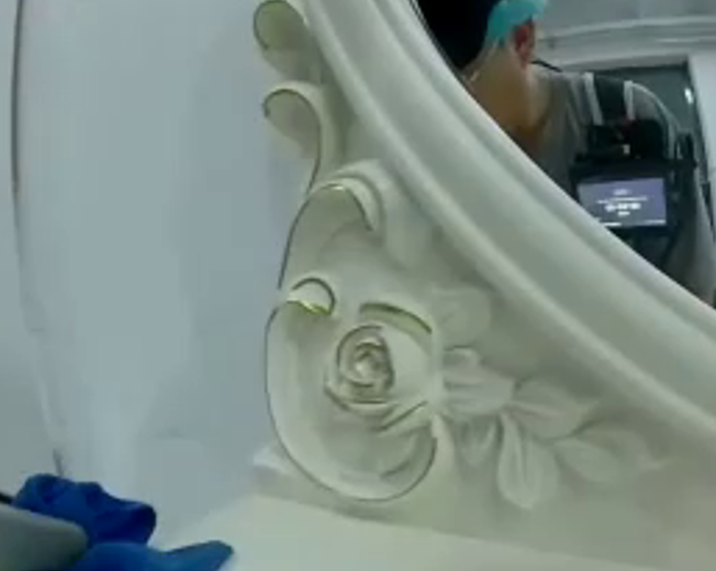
Input: Along the viewing direction, how far away is point (511, 90) in millimeters? Leave out the unit.
Output: 230
Input: camera to point (433, 268) distance pls
(Unit: millimeters) Leave out the unit.
Output: 218
Input: Depth-wise, how much farther is point (224, 291) than point (318, 235) in millimeters? Leave out the unit.
Output: 94
